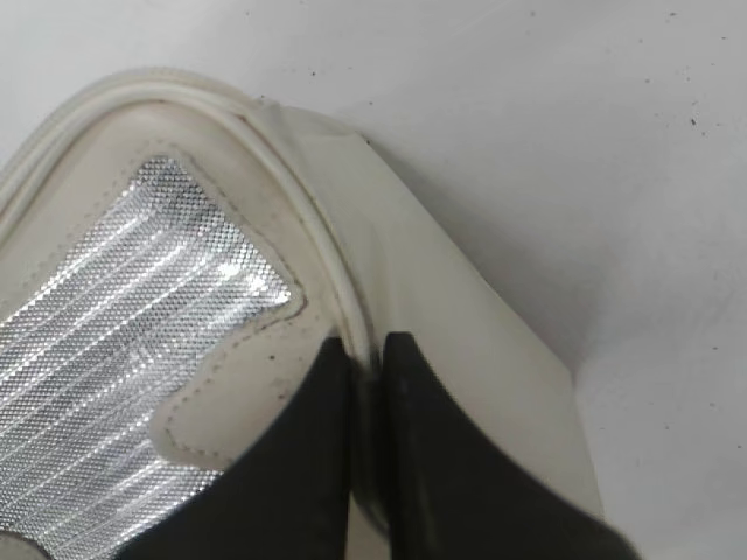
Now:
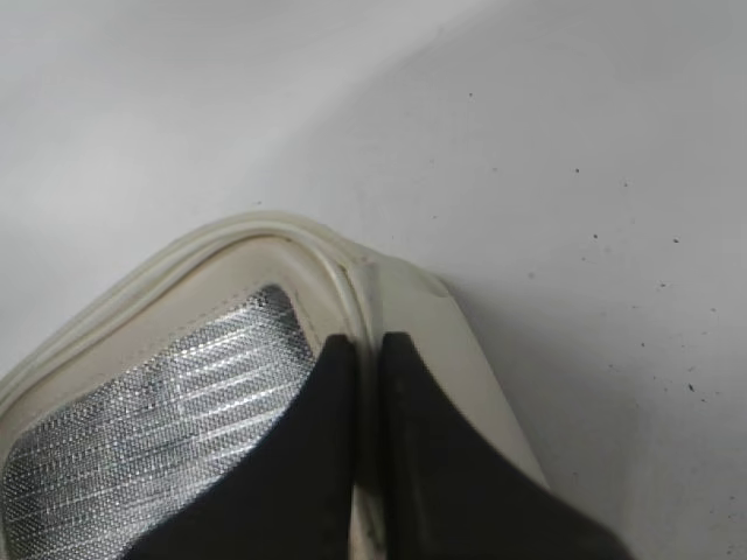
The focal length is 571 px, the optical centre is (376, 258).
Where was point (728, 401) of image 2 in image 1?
[683, 135]
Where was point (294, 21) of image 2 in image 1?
out of view
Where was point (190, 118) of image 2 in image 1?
out of view
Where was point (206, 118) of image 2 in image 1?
out of view
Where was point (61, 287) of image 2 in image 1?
out of view
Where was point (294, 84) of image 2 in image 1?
out of view
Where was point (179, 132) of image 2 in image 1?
out of view
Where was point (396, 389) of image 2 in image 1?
on the gripper
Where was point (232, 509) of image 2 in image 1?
on the gripper
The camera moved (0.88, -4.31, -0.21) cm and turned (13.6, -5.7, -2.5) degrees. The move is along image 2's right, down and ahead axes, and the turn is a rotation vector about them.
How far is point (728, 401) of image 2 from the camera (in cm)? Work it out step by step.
Same point in image 1: (683, 135)
Lens distortion: small
Without the rotation = (683, 135) rotated by (-13.6, 5.7, 2.5) degrees = (756, 284)
Parallax in y = 284 - 401 = -117 px
Pixels from centre = 284 - 258 = 26 px
Depth = (focal length * move down - pixels from centre * move ahead) / parallax = (571 * (-4.31) - 26 * (-0.21)) / (-117) = (-2461.01 - (-5.46)) / (-117) = -2455.55 / (-117) = 21.0 cm
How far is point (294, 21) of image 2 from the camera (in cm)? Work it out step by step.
Same point in image 1: out of view, so can't triangulate
Depth by eye ≈ 31.1 cm
